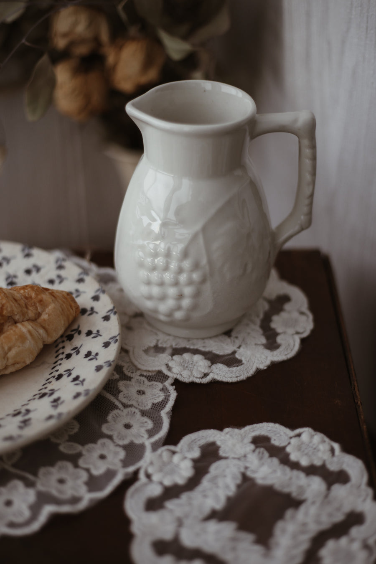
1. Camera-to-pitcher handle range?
21.5 inches.
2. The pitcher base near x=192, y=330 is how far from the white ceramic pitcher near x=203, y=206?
4.1 inches.
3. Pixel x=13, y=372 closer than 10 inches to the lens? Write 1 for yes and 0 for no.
0
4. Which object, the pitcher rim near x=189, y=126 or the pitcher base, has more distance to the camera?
The pitcher base.
